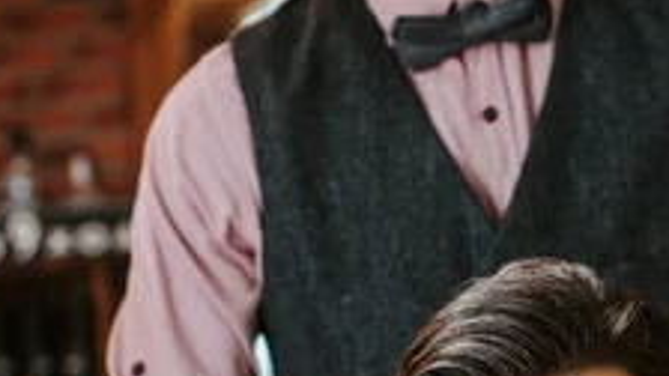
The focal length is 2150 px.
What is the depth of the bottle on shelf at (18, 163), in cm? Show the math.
Endpoints: (16, 126), (21, 211)
Actual size ≈ 20.2 cm
Size in pixels = √((21 − 16)² + (211 − 126)²) = 85 px
Distance = focal length × actual size ÷ size in pixels = 2150 × 20.2 ÷ 85 = 510.9 cm
